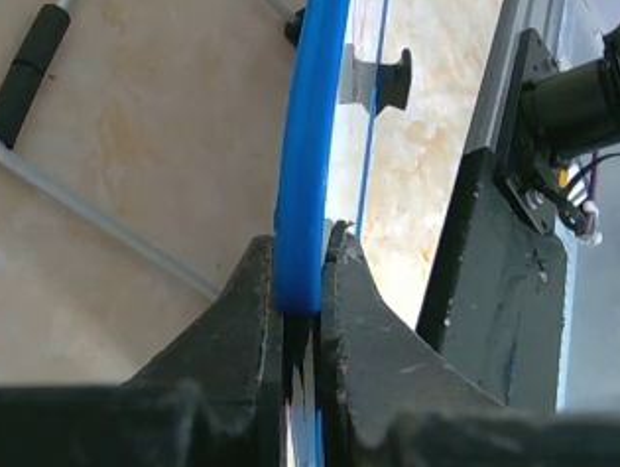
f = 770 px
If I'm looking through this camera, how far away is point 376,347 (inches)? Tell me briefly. Point 376,347 lies at roughly 3.6 in from the camera.
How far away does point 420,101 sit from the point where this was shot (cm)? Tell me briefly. Along the camera's viewing axis, point 420,101 is 45.6 cm out.
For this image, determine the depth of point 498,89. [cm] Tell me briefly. In this image, the depth of point 498,89 is roughly 55.2 cm.
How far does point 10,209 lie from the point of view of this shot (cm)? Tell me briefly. From where the picture was taken, point 10,209 is about 22.5 cm away.
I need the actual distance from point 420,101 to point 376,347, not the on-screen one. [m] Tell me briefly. Taking depth into account, point 420,101 and point 376,347 are 0.381 m apart.
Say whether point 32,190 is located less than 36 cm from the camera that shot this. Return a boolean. True
